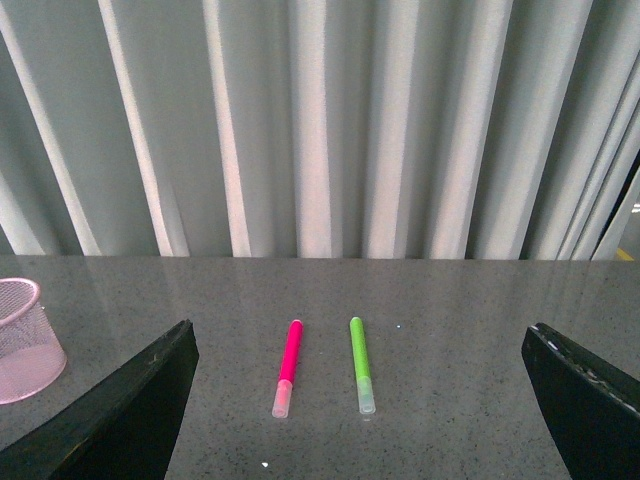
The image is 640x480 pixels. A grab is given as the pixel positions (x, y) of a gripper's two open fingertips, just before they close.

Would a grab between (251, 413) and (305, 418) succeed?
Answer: No

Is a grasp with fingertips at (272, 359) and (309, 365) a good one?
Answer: Yes

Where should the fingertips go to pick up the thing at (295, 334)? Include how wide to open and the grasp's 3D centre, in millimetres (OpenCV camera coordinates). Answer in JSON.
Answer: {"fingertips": [[274, 363], [306, 365]], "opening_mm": 36, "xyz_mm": [-34, 135, 449]}

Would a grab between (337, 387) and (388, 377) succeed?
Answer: Yes

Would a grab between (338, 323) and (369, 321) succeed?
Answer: No

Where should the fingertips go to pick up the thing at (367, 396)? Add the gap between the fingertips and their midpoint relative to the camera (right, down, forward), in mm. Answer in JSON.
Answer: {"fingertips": [[338, 352], [380, 355]], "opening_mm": 49, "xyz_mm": [46, 127, 465]}

